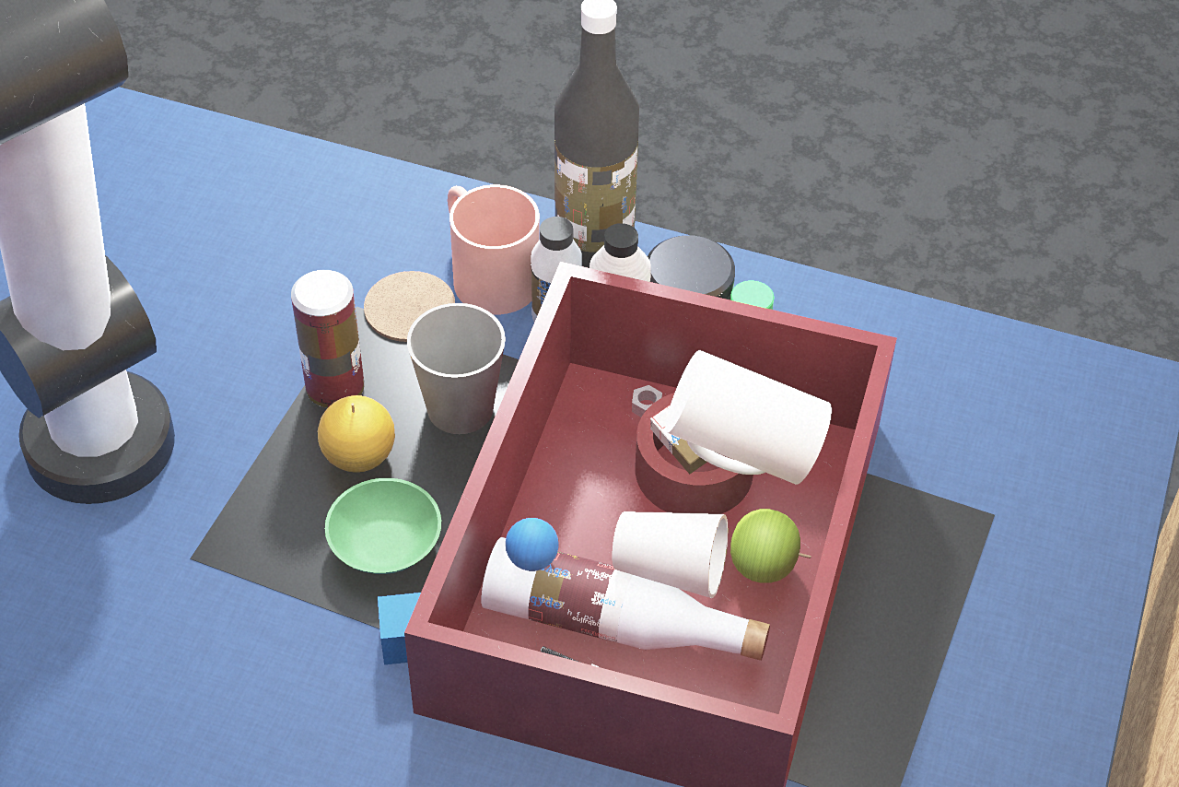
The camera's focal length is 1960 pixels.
Question: Has the bowl seen at 383,525 got more than 3 m of space between it and the camera? Write 1 for yes and 0 for no.
Answer: 0

Question: Please tell me the depth of the coaster seen at 403,301 as seen from the camera.
Answer: 1.84 m

Question: Which is the more distant of the cup seen at 457,352 and pixel 954,14?
Answer: pixel 954,14

